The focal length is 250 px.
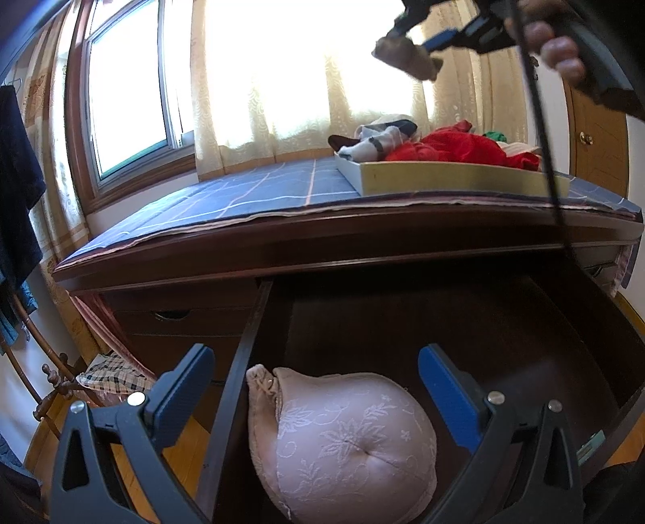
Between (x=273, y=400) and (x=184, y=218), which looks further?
(x=184, y=218)

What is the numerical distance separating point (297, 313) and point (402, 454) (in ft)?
0.755

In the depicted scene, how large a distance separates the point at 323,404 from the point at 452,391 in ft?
0.285

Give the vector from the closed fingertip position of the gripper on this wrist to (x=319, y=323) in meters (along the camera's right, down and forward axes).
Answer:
(0.006, 0.023, 0.164)

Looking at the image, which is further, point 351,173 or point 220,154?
point 220,154

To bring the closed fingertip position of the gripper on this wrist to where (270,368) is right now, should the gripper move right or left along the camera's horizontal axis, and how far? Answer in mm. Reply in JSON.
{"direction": "left", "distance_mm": 39}

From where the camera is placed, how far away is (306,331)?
28.7cm

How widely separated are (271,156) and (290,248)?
1.985 feet

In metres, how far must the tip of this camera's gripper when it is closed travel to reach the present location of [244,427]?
0.076

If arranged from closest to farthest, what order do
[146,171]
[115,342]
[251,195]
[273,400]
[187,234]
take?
[273,400] < [187,234] < [251,195] < [115,342] < [146,171]

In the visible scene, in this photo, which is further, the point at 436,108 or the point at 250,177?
the point at 436,108

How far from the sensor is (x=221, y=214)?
0.727 feet

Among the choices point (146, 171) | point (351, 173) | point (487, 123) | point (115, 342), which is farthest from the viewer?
point (146, 171)

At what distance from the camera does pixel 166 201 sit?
45.3 cm

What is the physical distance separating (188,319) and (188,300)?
0.041 metres

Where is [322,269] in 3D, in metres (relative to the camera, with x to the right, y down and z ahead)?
(0.006, -0.006, 0.225)

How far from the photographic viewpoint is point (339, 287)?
35.3cm

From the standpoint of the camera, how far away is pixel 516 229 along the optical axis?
0.607 feet

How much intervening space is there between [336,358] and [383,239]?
13.0 centimetres

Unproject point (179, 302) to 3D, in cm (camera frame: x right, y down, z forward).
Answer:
(-18.1, 3.5, 29.2)

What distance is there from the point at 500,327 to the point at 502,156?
0.672 ft

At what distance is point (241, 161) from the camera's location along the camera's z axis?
70.5cm

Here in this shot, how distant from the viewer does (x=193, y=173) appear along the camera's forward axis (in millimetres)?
745

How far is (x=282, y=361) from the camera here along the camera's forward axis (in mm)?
246

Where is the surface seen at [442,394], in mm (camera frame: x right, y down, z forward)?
(51, 47, 81)

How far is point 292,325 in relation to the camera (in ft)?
0.976

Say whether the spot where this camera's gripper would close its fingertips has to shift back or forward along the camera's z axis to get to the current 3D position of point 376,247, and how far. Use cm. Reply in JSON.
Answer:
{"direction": "forward", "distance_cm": 7.7}
